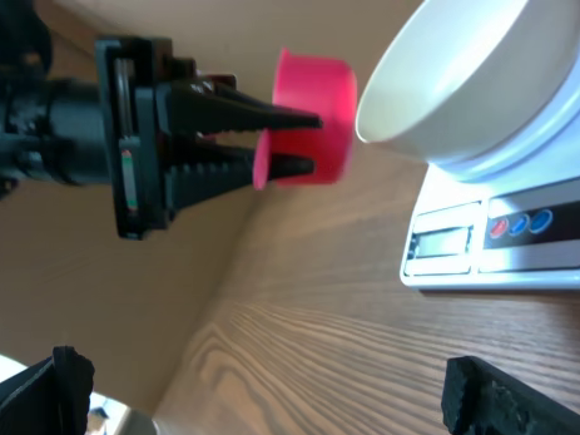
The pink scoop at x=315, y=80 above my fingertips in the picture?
Yes
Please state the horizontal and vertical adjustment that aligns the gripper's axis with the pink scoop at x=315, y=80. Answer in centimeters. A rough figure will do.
Right: 3cm; up: 5cm
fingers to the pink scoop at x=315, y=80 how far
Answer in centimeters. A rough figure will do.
Approximately 19cm
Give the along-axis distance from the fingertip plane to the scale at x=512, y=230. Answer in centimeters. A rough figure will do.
Approximately 16cm
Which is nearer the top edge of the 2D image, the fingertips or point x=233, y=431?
The fingertips
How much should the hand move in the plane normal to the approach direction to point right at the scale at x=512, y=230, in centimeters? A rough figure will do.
Right: 15cm; down: 4cm
